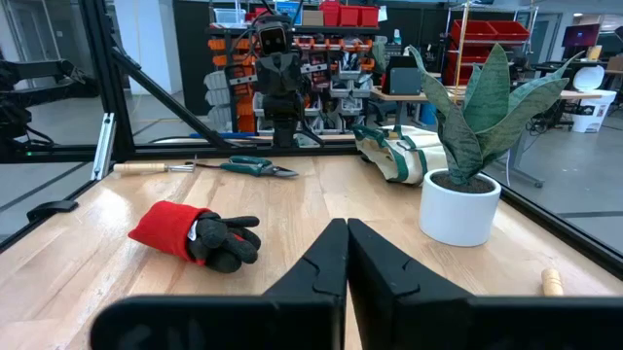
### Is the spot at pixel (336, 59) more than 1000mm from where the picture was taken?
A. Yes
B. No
A

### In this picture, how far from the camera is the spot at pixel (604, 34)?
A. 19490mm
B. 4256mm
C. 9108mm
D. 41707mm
B

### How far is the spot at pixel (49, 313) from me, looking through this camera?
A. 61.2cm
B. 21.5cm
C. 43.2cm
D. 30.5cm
D

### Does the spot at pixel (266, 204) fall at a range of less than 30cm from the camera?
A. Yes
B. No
B

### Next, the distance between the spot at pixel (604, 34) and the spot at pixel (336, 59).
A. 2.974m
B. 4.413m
B

